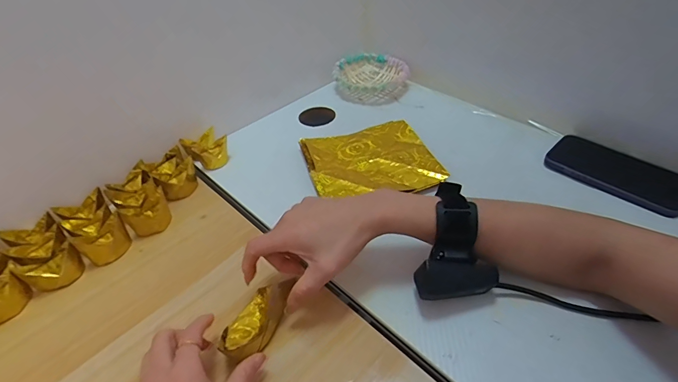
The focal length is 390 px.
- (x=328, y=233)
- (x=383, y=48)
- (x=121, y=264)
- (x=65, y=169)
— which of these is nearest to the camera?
(x=328, y=233)

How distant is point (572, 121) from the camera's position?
0.49m

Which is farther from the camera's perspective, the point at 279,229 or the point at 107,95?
the point at 107,95

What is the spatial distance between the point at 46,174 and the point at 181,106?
0.20 meters

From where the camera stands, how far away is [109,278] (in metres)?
0.44

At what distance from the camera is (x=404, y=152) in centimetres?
52.5

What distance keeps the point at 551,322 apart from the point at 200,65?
2.468ft

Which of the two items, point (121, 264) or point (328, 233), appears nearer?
point (328, 233)

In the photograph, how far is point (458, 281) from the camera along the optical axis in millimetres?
357

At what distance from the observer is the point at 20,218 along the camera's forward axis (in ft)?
1.73

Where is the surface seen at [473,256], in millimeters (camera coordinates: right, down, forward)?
(124, 60, 363)

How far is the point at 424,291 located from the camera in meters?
0.36

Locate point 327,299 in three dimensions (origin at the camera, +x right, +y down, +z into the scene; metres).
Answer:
(-0.012, 0.108, 0.393)

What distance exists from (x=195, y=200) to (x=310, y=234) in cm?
24.3

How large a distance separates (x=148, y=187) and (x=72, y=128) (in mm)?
148

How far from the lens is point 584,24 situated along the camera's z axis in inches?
11.91

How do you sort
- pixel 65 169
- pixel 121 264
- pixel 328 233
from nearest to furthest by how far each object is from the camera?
pixel 328 233, pixel 121 264, pixel 65 169

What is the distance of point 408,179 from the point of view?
0.49m

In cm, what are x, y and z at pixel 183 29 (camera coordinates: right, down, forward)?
(-30.3, -31.4, 76.9)

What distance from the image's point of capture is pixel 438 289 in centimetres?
35.6

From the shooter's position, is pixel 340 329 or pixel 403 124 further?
pixel 403 124

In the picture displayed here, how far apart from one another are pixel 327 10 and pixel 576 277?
20.96 inches

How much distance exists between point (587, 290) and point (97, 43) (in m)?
0.64
